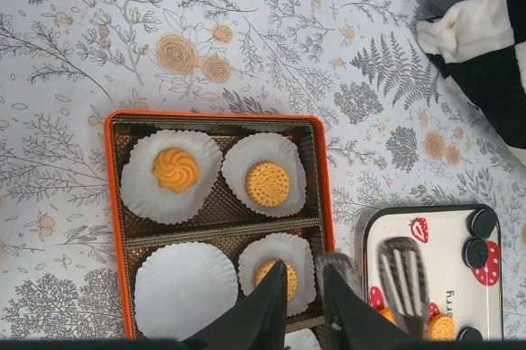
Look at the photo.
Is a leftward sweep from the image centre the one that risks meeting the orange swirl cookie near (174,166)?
yes

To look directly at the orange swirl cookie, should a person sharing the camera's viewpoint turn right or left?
left

